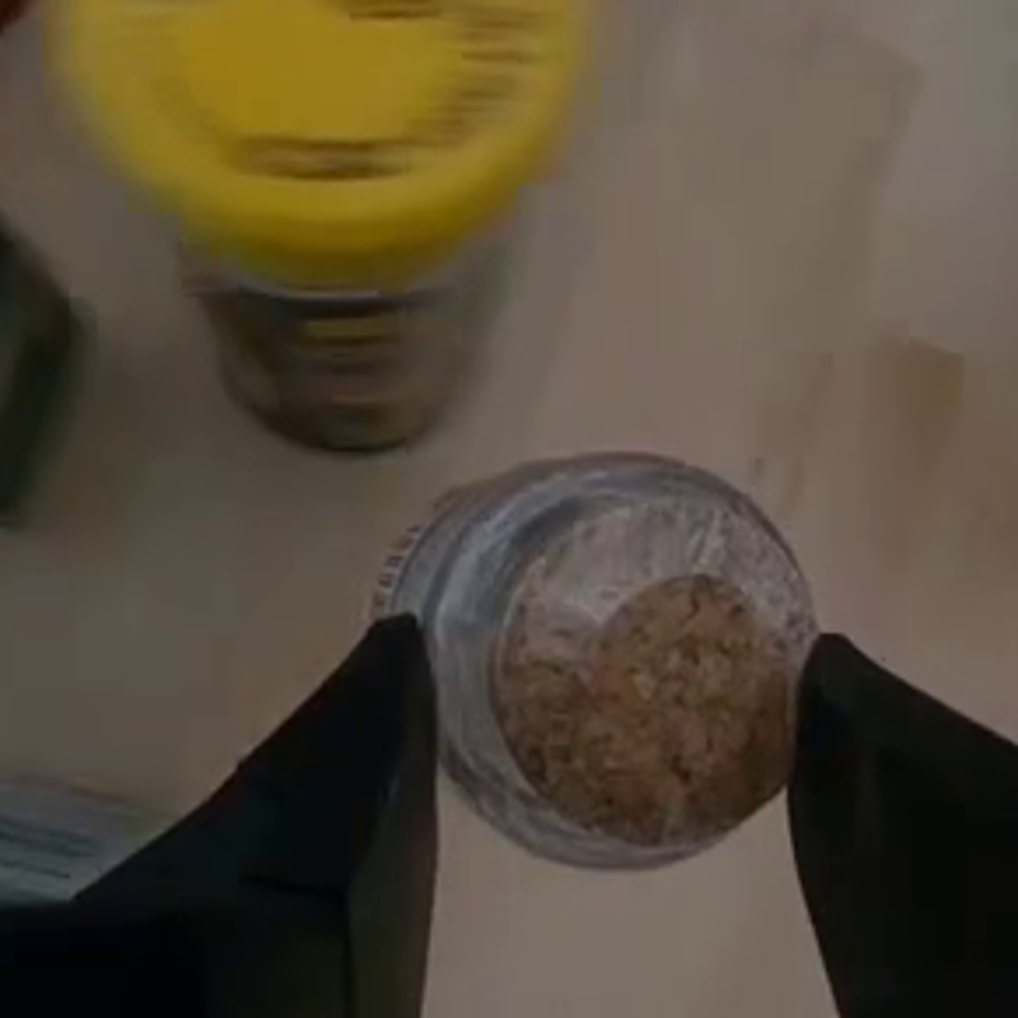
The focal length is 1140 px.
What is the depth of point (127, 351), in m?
0.20
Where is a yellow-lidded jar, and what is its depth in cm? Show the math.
Pixel: (320, 1)
Edges: (106, 148), (550, 148)
Apparent size = 550 − 106 = 444 px
Physical size ≈ 4.1 cm
Depth = focal length × physical size / apparent size = 1140 × 4.1 / 444 = 10.5 cm
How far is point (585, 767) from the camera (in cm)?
9.6
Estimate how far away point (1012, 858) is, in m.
0.06
